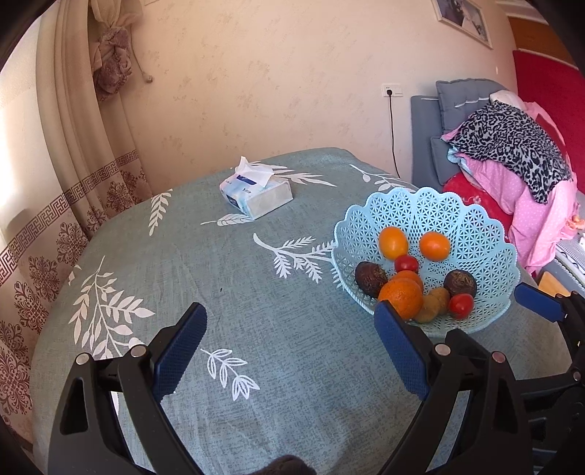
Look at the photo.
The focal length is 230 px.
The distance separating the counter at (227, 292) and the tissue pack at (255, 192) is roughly 17.8 cm.
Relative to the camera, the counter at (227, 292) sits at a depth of 26.8 cm.
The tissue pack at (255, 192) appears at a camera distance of 36.9 cm.
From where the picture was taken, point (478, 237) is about 20.9 cm away.
